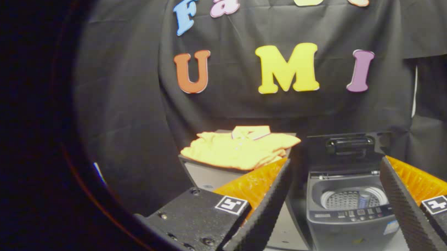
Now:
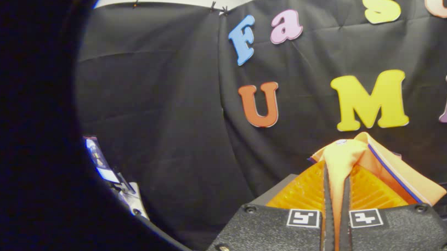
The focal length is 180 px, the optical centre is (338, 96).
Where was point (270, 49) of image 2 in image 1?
[208, 21]
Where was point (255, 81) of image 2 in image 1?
[190, 49]
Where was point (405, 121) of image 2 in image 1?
[316, 86]
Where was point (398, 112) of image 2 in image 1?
[310, 78]
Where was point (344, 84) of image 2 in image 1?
[266, 52]
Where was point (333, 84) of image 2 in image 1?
[257, 51]
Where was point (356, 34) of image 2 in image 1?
[283, 13]
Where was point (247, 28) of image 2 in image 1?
[192, 2]
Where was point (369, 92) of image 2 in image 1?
[286, 60]
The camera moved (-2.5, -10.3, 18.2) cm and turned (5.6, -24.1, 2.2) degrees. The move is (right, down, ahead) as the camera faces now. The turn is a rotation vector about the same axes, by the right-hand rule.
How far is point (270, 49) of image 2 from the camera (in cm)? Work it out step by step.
Match in image 1: (208, 21)
Lens distortion: too large to triangulate
Depth ~ 95.5 cm
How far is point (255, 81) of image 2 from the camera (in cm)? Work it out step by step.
Match in image 1: (190, 49)
Lens distortion: too large to triangulate
Depth ~ 98.9 cm
